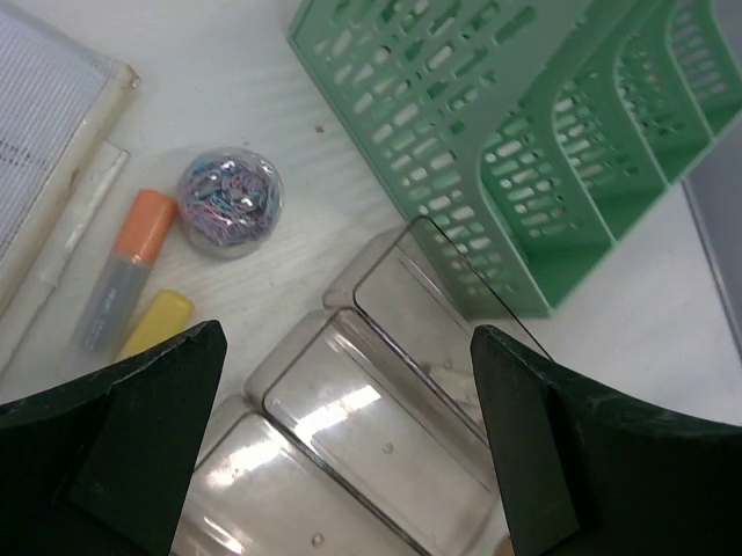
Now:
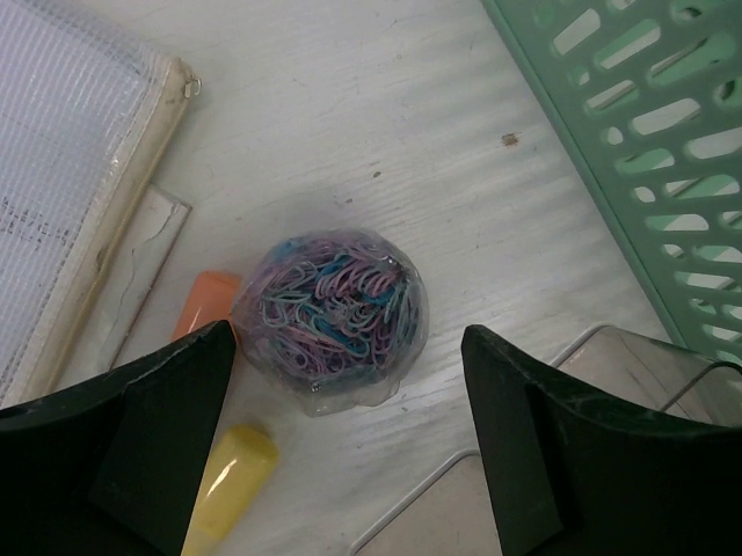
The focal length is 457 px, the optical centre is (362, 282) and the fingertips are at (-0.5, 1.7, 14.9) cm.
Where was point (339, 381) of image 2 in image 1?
[234, 241]
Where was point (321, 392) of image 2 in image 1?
[223, 246]
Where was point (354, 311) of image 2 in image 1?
[242, 199]
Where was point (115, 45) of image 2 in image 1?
[86, 54]
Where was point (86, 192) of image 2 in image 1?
[64, 137]
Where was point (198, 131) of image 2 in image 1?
[136, 110]
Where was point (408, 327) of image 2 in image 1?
[272, 209]
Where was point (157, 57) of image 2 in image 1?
[114, 62]
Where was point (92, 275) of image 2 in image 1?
[67, 186]
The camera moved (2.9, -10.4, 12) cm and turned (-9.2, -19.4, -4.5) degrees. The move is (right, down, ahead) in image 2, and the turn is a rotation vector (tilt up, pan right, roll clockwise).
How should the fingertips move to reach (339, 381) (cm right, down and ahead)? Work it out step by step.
Same point in image 1: (234, 241)
Lens distortion: small
With the camera's turn undone = (234, 241) rotated by (9.2, 19.4, 4.5) degrees = (397, 164)
Parallax in y = 164 − 381 = -217 px
Pixels from centre = 164 − 282 = -118 px
Depth = (focal length × move down − pixels from centre × move ahead) ÷ parallax = (457 × (-10.4) − (-118) × 12) ÷ (-217) = (-4752.8 − (-1416)) ÷ (-217) = -3336.8 ÷ (-217) = 15.4 cm
Right of the camera = (x − centre x) × depth ÷ focal length = (339 − 362) × 15.4 ÷ 457 = -0.8 cm
Down from the camera = (y − centre y) × depth ÷ focal length = (381 − 282) × 15.4 ÷ 457 = 3.3 cm
Offset = (right, down, depth) − fingertips = (-0.8, 3.3, 15.4) − (-0.5, 1.7, 14.9) = (-0.3, 1.6, 0.5) cm
Would closing now pinch that exact spot? maybe
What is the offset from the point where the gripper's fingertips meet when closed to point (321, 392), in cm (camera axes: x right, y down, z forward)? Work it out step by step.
Same point in image 1: (223, 246)
Lens distortion: small
With the camera's turn undone = (223, 246) rotated by (9.2, 19.4, 4.5) degrees = (387, 168)
Parallax in y = 168 − 392 = -224 px
Pixels from centre = 168 − 282 = -114 px
Depth = (focal length × move down − pixels from centre × move ahead) ÷ parallax = (457 × (-10.4) − (-114) × 12) ÷ (-224) = (-4752.8 − (-1368)) ÷ (-224) = -3384.8 ÷ (-224) = 15.1 cm
Right of the camera = (x − centre x) × depth ÷ focal length = (321 − 362) × 15.1 ÷ 457 = -1.4 cm
Down from the camera = (y − centre y) × depth ÷ focal length = (392 − 282) × 15.1 ÷ 457 = 3.6 cm
Offset = (right, down, depth) − fingertips = (-1.4, 3.6, 15.1) − (-0.5, 1.7, 14.9) = (-0.9, 1.9, 0.2) cm
Would closing now pinch that exact spot? maybe
